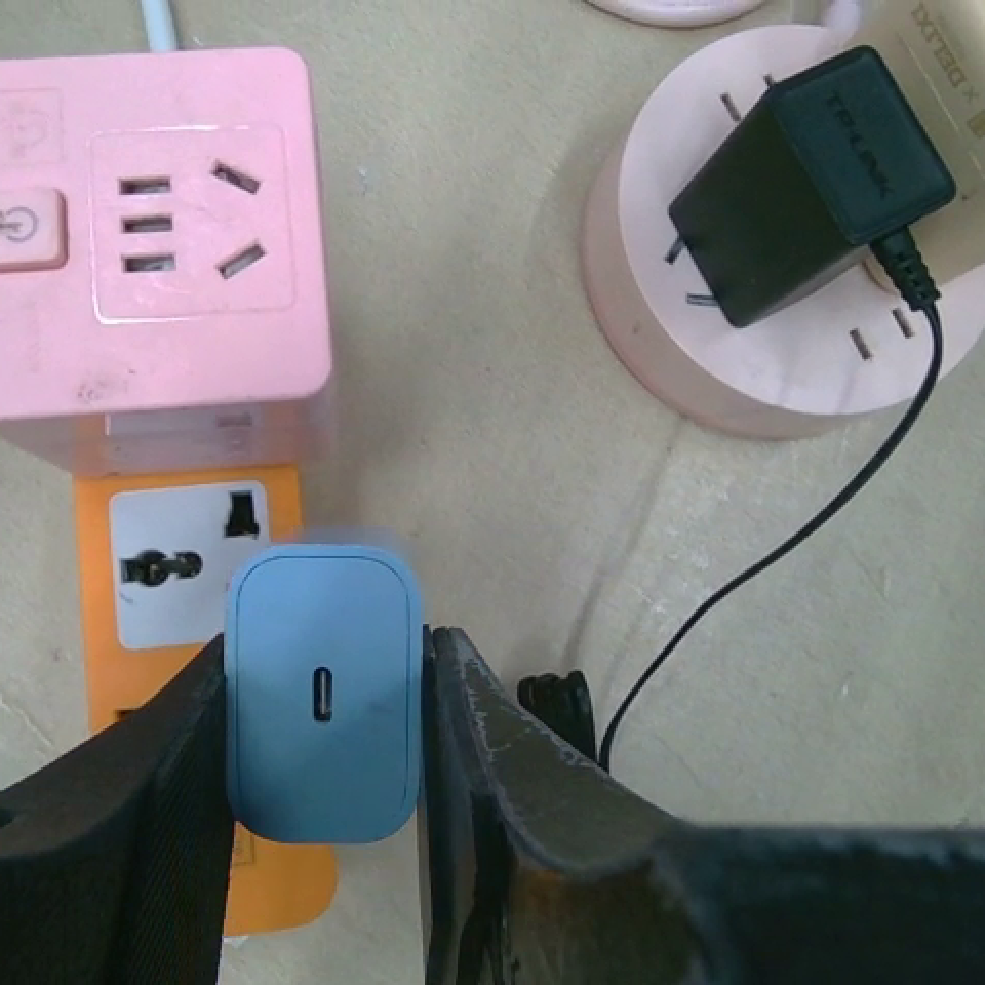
Question: Would pushing the black plug adapter seen at (823, 175) away from the pink block seen at (134, 247) send it rightward in this image?
Answer: Yes.

Question: When the pink block seen at (134, 247) is spotted after the black plug adapter seen at (823, 175) during a straight side-to-side glance across the photo, toward which side, right or left, is the glance moving?
Answer: Left.

